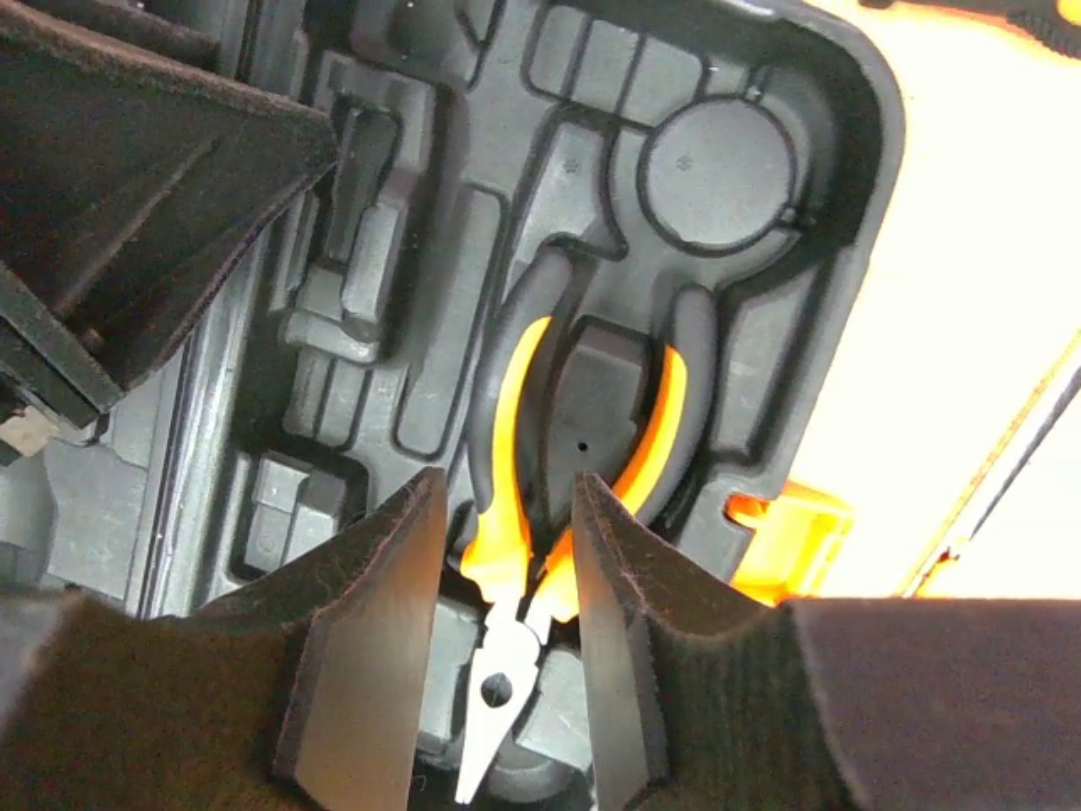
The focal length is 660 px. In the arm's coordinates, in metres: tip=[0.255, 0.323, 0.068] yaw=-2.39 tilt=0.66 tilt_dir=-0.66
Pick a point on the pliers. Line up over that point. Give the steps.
Pliers: at (497, 556)
Where the gripper would land: (521, 455)
Offset right in the image ~ -0.007 m
Offset up in the image ~ -0.029 m
Image right, in the arm's axes = (cos(yaw), sin(yaw)) = (cos(-2.39), sin(-2.39)) = (-0.731, -0.683)
Image up, in the arm's axes = (-sin(yaw), cos(yaw)) = (0.683, -0.731)
Move = offset right * image right + offset up * image up = -0.007 * (-0.731, -0.683) + (-0.029) * (0.683, -0.731) = (-0.015, 0.026) m
New position = tip + move = (0.255, 0.323) + (-0.015, 0.026) = (0.240, 0.349) m
Distance to move = sqrt((-0.015)**2 + 0.026**2) = 0.030 m
Lined up already (within 0.02 m)? 0.030 >= 0.02, so no
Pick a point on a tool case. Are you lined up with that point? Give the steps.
Tool case: at (673, 144)
Where the gripper would land: (521, 455)
Offset right in the image ~ 0.036 m
Offset up in the image ~ 0.077 m
Image right, in the arm's axes = (cos(yaw), sin(yaw)) = (cos(-2.39), sin(-2.39)) = (-0.731, -0.683)
Image up, in the arm's axes = (-sin(yaw), cos(yaw)) = (0.683, -0.731)
Move = offset right * image right + offset up * image up = 0.036 * (-0.731, -0.683) + 0.077 * (0.683, -0.731) = (0.026, -0.081) m
New position = tip + move = (0.255, 0.323) + (0.026, -0.081) = (0.281, 0.242) m
Distance to move = sqrt(0.026**2 + (-0.081)**2) = 0.085 m
Lined up (within 0.02 m)? 0.085 >= 0.02, so no
